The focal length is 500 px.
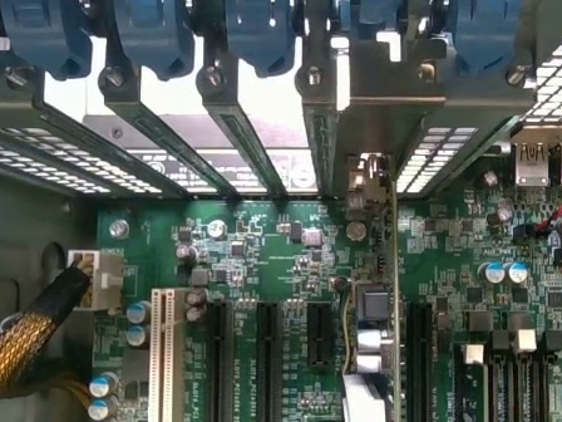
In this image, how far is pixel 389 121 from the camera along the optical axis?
110mm

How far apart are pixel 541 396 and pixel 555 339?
0.03 m

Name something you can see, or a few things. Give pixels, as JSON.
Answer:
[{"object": "gpu", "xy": [366, 361]}]

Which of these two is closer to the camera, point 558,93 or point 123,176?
point 558,93

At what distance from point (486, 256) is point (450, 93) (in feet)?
0.39

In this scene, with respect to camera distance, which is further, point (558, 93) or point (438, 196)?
point (438, 196)

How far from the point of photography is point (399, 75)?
9.8 cm

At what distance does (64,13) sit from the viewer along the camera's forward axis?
95 millimetres

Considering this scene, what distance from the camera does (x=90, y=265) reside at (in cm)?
19.2

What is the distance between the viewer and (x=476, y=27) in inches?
3.40

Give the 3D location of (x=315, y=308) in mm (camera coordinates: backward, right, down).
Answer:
(-199, 14, 40)

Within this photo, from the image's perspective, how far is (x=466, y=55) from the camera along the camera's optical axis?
3.61 inches

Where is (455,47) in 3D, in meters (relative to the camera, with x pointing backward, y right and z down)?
(-0.090, 0.032, -0.030)

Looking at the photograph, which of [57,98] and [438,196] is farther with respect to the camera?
[438,196]

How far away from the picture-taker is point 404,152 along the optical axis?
0.14 meters

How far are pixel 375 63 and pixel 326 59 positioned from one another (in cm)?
1.0

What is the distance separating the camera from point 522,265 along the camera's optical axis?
0.19 metres

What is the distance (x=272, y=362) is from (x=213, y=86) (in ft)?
0.43
